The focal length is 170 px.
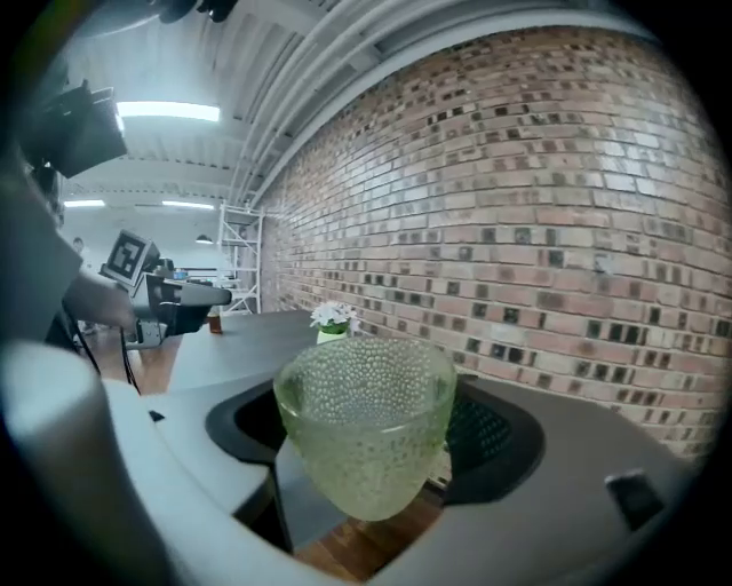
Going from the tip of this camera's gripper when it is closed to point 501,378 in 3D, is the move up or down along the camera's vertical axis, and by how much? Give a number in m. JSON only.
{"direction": "down", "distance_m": 0.231}

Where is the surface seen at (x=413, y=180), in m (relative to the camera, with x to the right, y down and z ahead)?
(0.190, -0.443, 0.624)

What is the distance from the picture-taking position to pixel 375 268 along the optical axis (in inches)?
30.86

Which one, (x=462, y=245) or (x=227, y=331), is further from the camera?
(x=227, y=331)

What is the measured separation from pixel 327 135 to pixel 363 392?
1626 mm

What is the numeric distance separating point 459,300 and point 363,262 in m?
0.48

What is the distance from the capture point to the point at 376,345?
4.11 inches

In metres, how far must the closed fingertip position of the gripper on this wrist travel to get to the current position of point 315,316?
0.60

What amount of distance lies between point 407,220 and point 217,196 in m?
5.31

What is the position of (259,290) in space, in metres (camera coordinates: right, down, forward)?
(-1.634, 0.024, 2.360)

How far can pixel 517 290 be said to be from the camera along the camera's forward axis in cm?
40.5

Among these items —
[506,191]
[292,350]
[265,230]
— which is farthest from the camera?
[265,230]

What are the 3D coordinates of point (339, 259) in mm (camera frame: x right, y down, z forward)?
(-160, -169, 976)

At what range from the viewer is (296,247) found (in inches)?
54.91

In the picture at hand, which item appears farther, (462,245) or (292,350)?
(292,350)

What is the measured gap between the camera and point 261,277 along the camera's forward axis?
2.35m

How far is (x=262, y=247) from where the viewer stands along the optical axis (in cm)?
228.9

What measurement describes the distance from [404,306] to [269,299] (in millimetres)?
1972

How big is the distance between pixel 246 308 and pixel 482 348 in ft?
10.57

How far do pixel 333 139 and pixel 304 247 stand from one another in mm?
855

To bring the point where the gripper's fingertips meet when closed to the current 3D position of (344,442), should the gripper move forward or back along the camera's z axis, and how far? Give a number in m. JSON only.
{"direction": "back", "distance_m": 0.052}

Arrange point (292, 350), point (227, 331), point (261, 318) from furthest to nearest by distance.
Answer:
point (261, 318)
point (227, 331)
point (292, 350)

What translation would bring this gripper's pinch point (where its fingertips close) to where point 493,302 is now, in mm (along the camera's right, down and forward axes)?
(392, -10, 348)

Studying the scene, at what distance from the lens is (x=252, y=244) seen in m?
2.35

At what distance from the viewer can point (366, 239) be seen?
32.24 inches

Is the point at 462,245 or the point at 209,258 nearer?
the point at 462,245

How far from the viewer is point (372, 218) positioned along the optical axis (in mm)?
788
